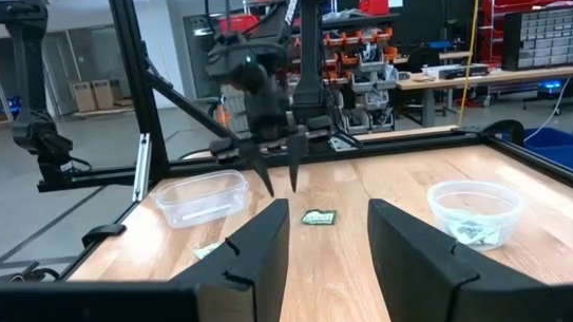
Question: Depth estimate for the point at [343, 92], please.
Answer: About 2.223 metres

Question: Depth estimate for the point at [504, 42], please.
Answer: About 2.260 metres

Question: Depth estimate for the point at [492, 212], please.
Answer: About 0.424 metres

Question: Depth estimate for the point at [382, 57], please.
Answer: About 2.085 metres

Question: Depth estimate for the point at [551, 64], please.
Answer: About 2.165 metres

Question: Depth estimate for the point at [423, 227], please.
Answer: About 0.082 metres

